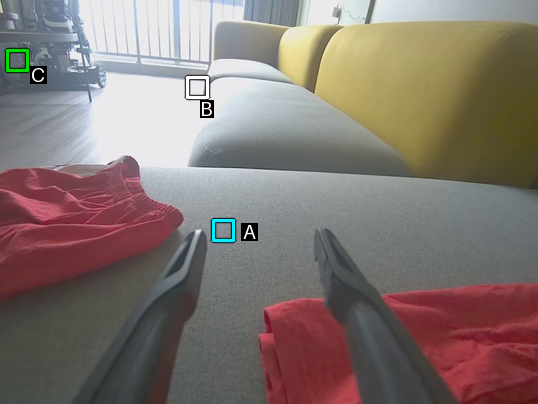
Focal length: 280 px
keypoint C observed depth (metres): 2.02
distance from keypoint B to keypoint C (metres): 1.49
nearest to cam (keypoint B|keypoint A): keypoint A
